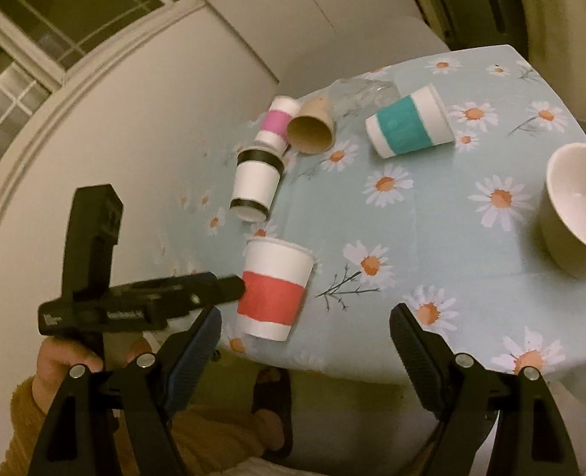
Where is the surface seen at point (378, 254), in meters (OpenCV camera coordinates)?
(0.084, 0.016, 0.249)

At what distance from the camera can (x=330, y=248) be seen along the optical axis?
28.6 cm

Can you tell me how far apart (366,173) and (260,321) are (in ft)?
0.693

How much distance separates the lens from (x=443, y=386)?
0.202 feet

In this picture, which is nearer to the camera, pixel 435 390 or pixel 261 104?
pixel 435 390

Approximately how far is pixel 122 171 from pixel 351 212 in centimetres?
83.6

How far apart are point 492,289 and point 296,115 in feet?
1.036

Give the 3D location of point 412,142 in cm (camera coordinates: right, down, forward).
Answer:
(12.8, -10.3, 24.8)

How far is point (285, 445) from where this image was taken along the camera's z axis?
0.550m

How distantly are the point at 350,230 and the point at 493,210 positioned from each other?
0.508ft

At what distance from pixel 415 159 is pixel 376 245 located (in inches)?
4.61

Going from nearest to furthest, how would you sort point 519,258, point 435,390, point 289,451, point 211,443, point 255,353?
point 435,390, point 519,258, point 255,353, point 211,443, point 289,451

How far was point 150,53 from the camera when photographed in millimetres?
810

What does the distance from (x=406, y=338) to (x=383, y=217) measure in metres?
0.190

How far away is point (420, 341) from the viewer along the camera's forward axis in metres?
0.082

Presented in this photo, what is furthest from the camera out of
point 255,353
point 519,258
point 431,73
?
point 431,73

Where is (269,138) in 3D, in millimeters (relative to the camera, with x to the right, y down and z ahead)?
(-39, -159, 399)

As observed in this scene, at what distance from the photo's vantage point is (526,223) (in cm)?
16.4

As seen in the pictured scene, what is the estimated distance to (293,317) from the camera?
249mm

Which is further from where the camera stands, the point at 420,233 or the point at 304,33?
the point at 304,33

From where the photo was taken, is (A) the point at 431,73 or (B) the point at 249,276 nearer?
(B) the point at 249,276

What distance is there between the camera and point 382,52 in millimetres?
526

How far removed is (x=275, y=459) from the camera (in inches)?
21.13
